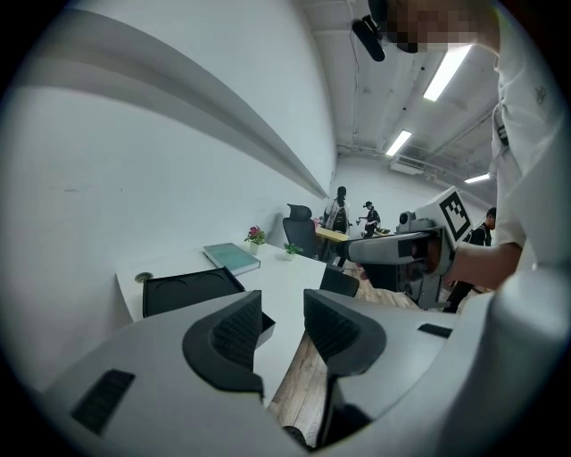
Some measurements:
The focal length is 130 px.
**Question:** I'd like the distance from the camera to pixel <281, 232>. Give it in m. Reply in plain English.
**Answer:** Maybe 1.63 metres.

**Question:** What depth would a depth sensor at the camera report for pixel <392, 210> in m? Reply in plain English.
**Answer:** I'd estimate 3.76 metres.

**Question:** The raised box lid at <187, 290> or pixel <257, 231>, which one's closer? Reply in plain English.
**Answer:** The raised box lid at <187, 290>.

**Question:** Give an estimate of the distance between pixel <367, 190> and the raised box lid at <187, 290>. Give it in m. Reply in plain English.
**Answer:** Close to 5.04 metres.

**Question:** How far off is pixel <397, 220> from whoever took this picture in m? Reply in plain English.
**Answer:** Somewhere near 3.70 metres.

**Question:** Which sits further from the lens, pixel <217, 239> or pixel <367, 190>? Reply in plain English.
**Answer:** Probably pixel <367, 190>.

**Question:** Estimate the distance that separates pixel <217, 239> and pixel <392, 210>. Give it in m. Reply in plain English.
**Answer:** Around 5.04 metres.

